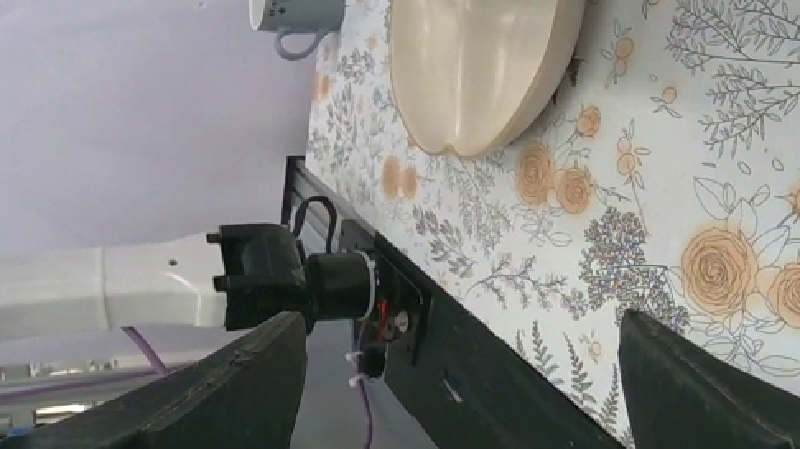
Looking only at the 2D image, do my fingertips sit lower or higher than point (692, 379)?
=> The fingertips are higher in the 2D image.
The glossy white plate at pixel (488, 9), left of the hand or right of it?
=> Right.
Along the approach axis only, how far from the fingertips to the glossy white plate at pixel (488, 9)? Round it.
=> That'd be 28 centimeters.
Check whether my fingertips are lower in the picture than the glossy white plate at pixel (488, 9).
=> Yes.
